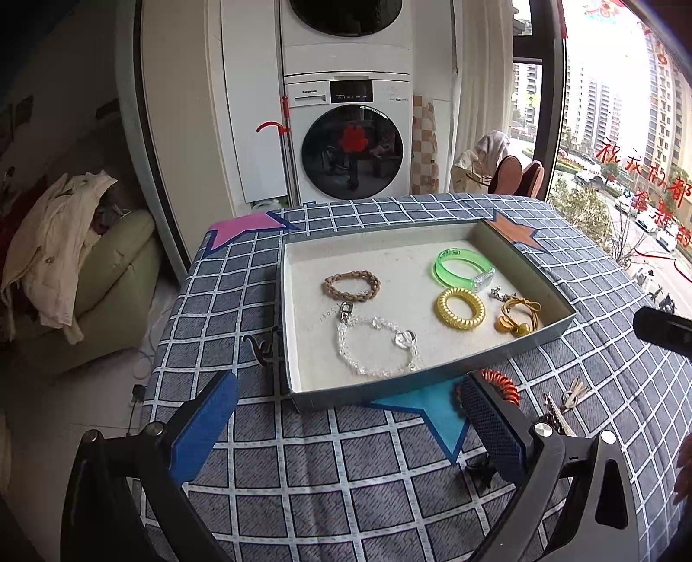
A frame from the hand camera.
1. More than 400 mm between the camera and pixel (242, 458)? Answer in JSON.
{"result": false}
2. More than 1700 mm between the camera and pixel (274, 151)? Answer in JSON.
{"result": false}
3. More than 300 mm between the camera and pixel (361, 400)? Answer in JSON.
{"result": false}
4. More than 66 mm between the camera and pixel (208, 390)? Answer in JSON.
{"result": true}
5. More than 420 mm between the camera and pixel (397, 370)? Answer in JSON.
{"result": false}
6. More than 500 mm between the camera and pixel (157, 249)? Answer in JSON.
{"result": true}
